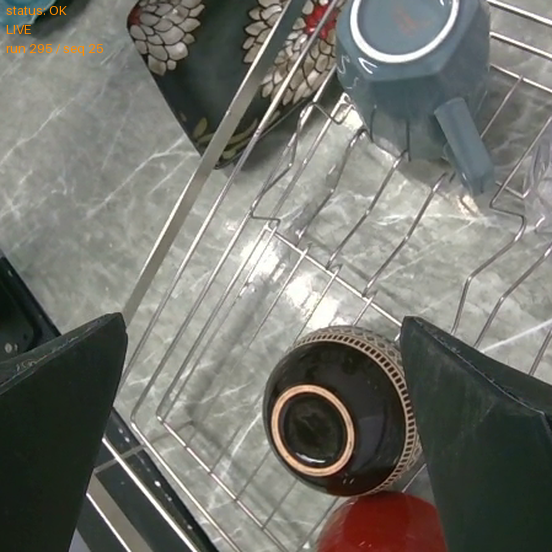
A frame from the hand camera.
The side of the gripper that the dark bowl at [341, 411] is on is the right.
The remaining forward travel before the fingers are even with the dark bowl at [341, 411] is 3 centimetres.
